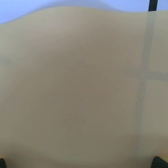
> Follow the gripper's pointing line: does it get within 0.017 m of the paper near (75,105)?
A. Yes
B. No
B
